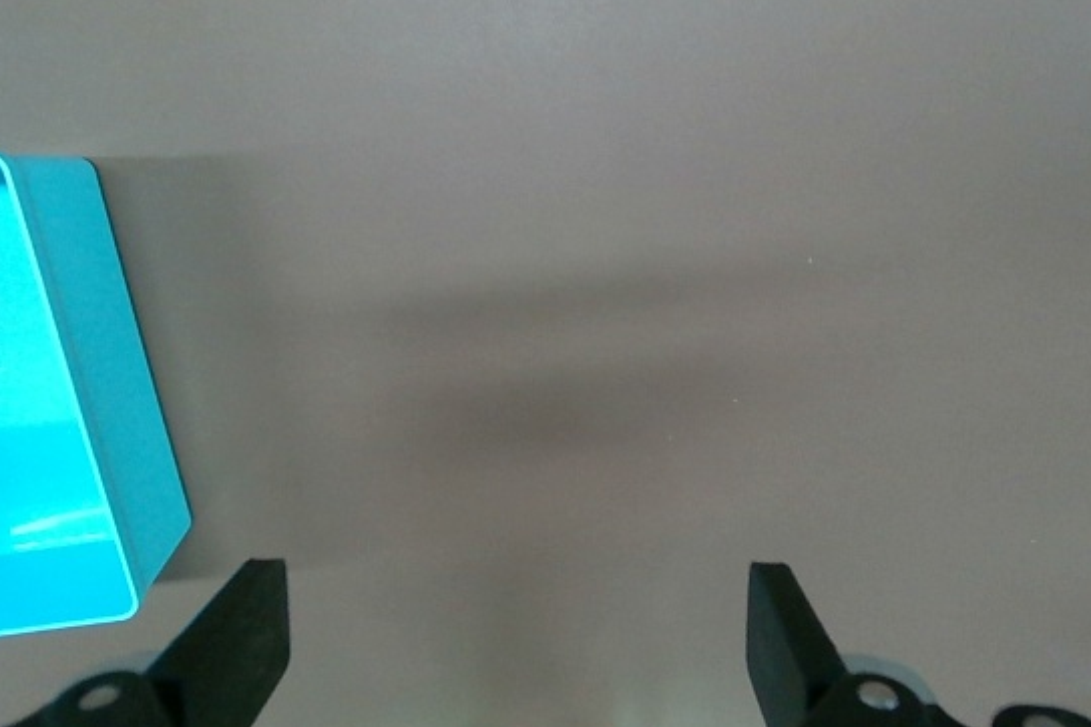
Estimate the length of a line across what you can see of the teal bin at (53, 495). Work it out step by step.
Actual span ~ 33.1 cm
Opposite edges: (56, 159), (56, 627)
Span in the image = 627 - 159 = 468 px
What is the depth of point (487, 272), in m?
0.58
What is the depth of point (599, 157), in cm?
56.1
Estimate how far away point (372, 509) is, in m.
0.62
